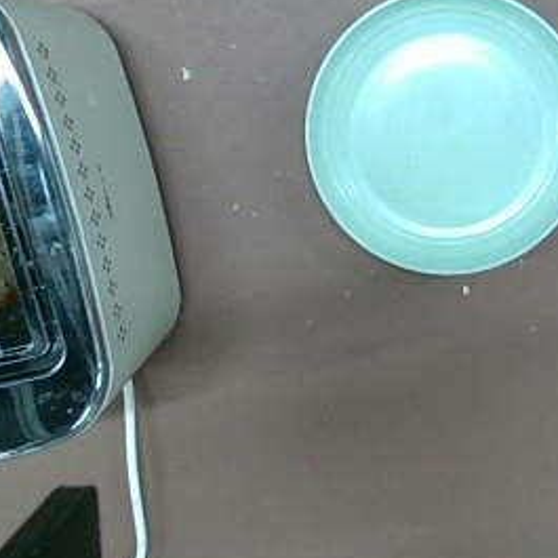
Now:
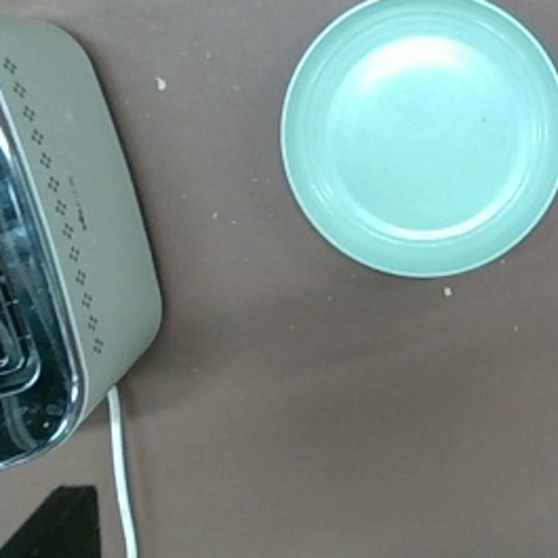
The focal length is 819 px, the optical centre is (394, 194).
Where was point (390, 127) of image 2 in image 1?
[414, 124]
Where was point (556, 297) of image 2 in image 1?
out of view
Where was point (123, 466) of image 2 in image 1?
[135, 457]
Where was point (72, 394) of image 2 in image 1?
[97, 381]
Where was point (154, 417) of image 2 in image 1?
[169, 408]
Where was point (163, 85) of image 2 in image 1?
[187, 75]
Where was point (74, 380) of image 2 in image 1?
[99, 366]
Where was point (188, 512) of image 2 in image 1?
[199, 504]
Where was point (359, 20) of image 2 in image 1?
[386, 15]
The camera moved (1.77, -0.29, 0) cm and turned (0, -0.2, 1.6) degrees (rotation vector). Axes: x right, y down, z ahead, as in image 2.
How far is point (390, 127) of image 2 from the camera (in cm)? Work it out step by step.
In image 1: (414, 124)
Lens distortion: small
Corrected for the turn = (414, 124) rotated by (0, 0.2, -1.6) degrees = (415, 123)
Shift in x = 415 - 390 = 25 px
Pixels from centre = 415 - 394 = 21 px
Depth = (focal length * move right - pixels from centre * move ahead) / shift = (819 * 1.77 - 21 * 0) / 25 = (1449.63 - 0) / 25 = 1449.63 / 25 = 58.0 cm
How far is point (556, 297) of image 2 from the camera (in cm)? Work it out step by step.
In image 1: out of view, so can't triangulate
Estimated depth ≈ 60.4 cm
